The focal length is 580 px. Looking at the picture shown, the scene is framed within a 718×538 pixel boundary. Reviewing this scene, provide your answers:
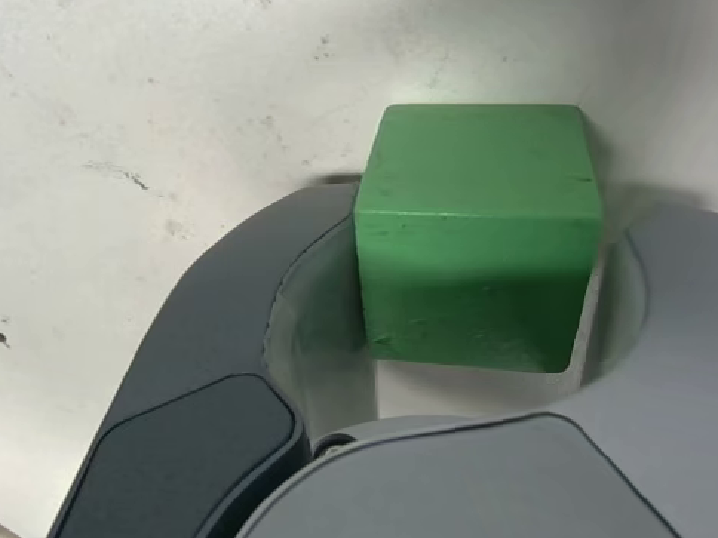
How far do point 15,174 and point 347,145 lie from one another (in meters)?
0.097

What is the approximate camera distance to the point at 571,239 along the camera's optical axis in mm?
92

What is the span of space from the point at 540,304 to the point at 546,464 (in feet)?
0.152

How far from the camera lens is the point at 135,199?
15.8 cm

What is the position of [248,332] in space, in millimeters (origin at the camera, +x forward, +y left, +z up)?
(83, 16, -9)

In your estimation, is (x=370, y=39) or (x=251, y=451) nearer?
(x=251, y=451)

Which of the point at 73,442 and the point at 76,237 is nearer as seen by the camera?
the point at 76,237

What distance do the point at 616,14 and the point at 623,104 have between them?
19mm

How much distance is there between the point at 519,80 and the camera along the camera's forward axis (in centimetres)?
11.7

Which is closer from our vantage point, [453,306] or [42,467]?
[453,306]

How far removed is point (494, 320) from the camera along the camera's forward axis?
0.342 ft

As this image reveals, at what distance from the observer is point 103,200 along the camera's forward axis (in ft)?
0.525

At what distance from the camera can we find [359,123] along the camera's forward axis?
0.427 feet

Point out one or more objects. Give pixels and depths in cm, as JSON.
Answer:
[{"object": "green cube", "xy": [478, 236], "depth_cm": 9.4}]

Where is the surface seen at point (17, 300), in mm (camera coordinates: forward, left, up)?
(198, 118, -11)

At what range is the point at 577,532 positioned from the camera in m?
0.052

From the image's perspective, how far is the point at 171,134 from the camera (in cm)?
14.1

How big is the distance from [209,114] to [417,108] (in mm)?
50
